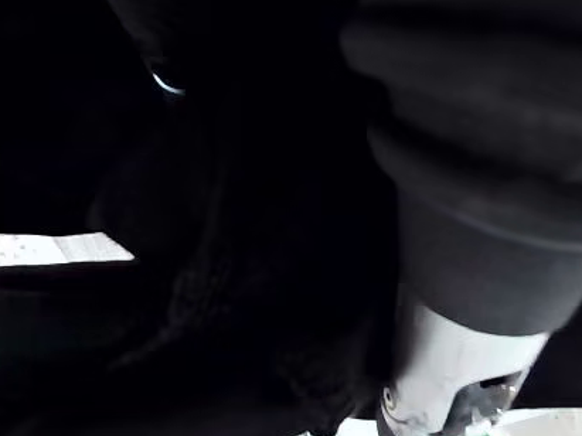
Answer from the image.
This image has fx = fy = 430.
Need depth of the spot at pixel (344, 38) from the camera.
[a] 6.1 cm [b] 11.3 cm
[a] 6.1 cm
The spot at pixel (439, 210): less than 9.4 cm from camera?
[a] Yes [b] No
[a] Yes
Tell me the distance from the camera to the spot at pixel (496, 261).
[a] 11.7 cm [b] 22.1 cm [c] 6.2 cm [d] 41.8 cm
[c] 6.2 cm
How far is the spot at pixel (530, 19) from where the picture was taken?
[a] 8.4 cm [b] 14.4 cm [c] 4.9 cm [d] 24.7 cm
[c] 4.9 cm
